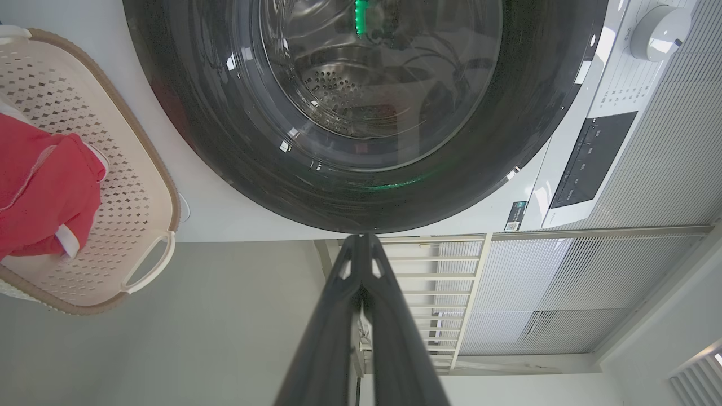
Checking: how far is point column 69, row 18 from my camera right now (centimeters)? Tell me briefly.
The distance between the lens and point column 69, row 18 is 31.9 centimeters.
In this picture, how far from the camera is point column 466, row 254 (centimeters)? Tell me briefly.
The range from the camera to point column 466, row 254 is 169.7 centimeters.
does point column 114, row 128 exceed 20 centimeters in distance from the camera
Yes.
